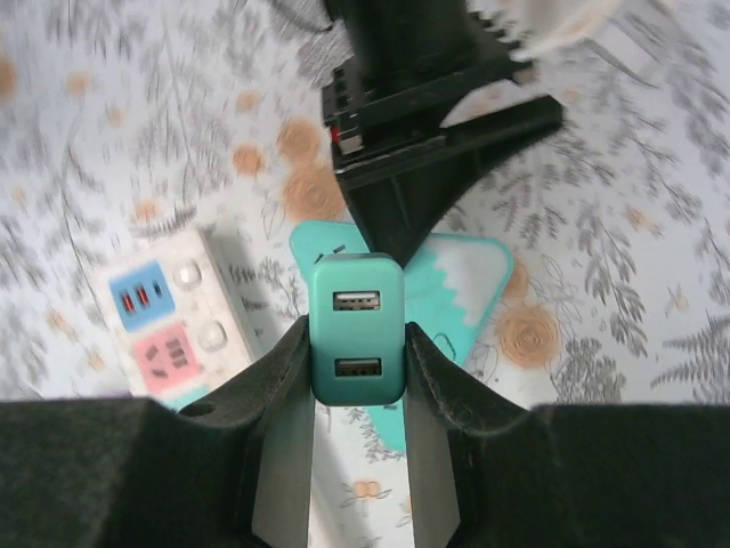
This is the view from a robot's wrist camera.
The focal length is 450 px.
| range to pixel <366, 414> (cm) | 29 |
| range pixel <366, 414> to pixel <514, 53> (cm) | 22 |
| pixel <364, 521> depth estimate (cm) | 28 |
| further back: pixel <82, 99> or pixel <345, 306> | pixel <82, 99> |
| foreground pick, pixel <46, 352> vs pixel <514, 53> | pixel <514, 53> |
| real distance pixel <62, 236> to pixel <345, 306> (cm) | 29 |
